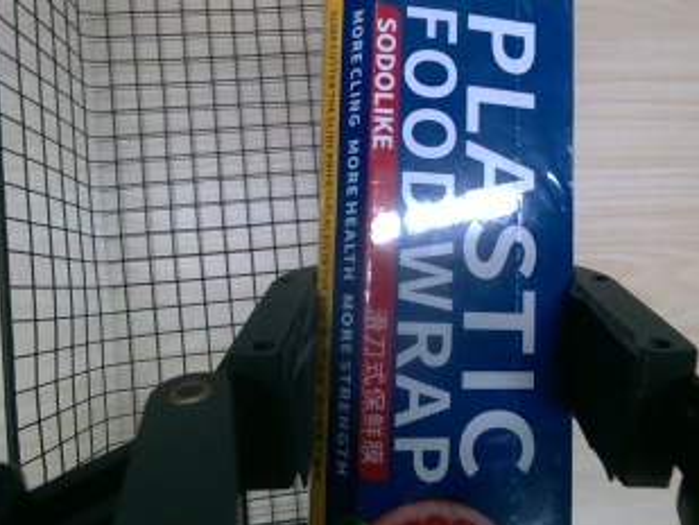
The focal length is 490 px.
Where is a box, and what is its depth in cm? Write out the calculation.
Position in the image: (444, 458)
Edge pixels: (319, 268), (570, 272)
Apparent size = √((570 − 319)² + (272 − 268)²) = 251 px
Physical size ≈ 4.8 cm
Depth = focal length × physical size ÷ apparent size = 490 × 4.8 ÷ 251 = 9.4 cm
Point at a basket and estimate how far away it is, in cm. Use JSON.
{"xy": [154, 93], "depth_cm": 25.7}
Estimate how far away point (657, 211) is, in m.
0.291
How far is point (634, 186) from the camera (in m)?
0.289
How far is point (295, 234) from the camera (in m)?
0.264
